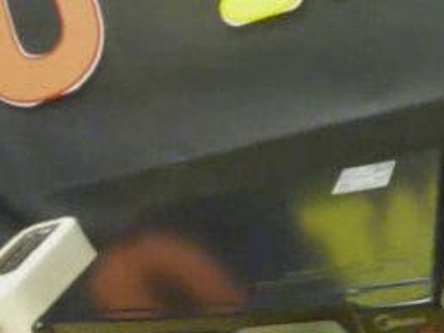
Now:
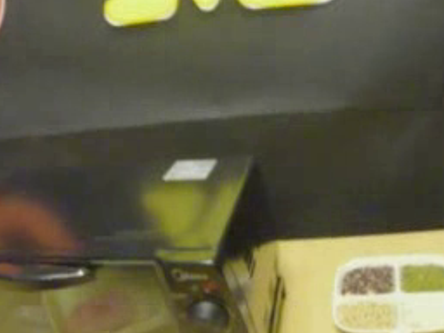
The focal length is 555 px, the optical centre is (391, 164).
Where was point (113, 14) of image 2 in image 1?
[232, 14]
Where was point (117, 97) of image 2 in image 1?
[256, 105]
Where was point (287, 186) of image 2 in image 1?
out of view
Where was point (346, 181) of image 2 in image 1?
out of view
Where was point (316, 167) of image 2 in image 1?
out of view
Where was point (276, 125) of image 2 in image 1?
out of view
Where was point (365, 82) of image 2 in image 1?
out of view
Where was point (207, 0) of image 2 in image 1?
out of view
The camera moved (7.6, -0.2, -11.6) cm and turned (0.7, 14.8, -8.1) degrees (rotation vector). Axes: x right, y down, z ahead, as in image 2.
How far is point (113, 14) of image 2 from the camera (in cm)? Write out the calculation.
Same point in image 1: (232, 14)
Lens distortion: too large to triangulate
Estimated depth ≈ 74.0 cm
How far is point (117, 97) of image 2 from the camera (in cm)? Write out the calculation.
Same point in image 1: (256, 105)
Lens distortion: too large to triangulate
Estimated depth ≈ 77.7 cm
